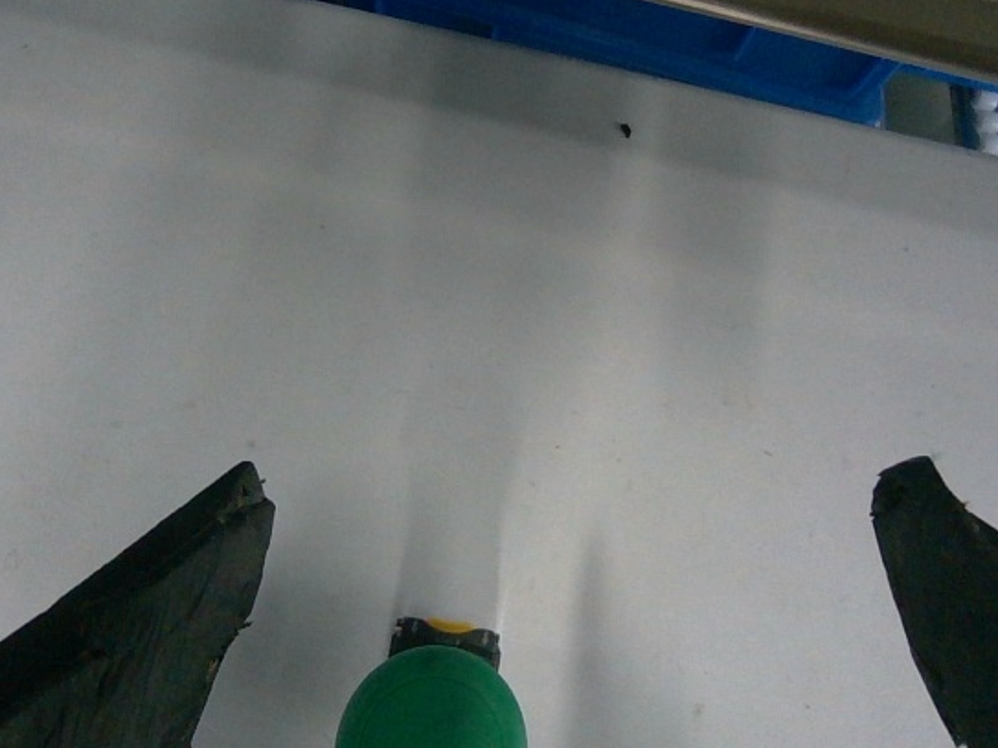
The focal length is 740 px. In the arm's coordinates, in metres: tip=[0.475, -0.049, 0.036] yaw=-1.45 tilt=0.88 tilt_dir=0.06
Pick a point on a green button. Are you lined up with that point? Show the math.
Green button: pixel (430, 699)
Where the gripper would land, going straight down: (512, 540)
Offset right in the image ≈ -0.020 m
Offset up in the image ≈ -0.035 m
Image right, in the arm's axes = (cos(yaw), sin(yaw)) = (cos(-1.45), sin(-1.45)) = (0.121, -0.993)
Image up, in the arm's axes = (-sin(yaw), cos(yaw)) = (0.993, 0.121)
Move = offset right × image right + offset up × image up = -0.020 × (0.121, -0.993) + (-0.035) × (0.993, 0.121) = (-0.037, 0.016) m
New position = tip + move = (0.475, -0.049) + (-0.037, 0.016) = (0.438, -0.033) m
Distance to move = √((-0.037)² + 0.016²) = 0.040 m
Lined up (within 0.02 m)? 0.040 ≥ 0.02, so no
